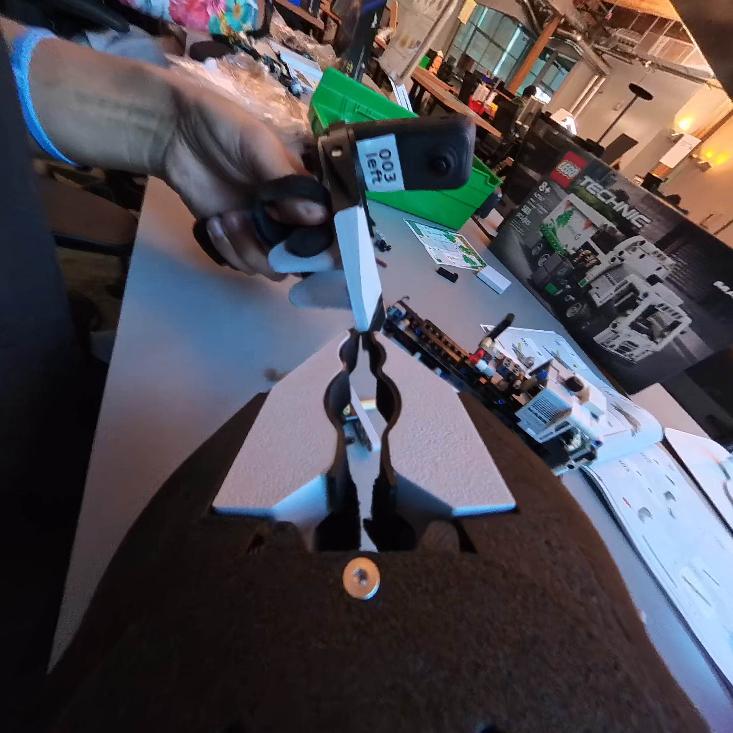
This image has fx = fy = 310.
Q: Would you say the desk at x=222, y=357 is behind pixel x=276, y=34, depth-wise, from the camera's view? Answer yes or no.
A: no
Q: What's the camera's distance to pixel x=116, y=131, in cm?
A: 18.7 centimetres
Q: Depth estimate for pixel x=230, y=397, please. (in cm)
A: 19.4 centimetres
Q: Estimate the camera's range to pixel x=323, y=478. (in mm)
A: 70 millimetres
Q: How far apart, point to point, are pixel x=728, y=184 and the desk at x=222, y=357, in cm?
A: 747.6 centimetres
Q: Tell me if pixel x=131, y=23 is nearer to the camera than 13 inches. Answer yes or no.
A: no
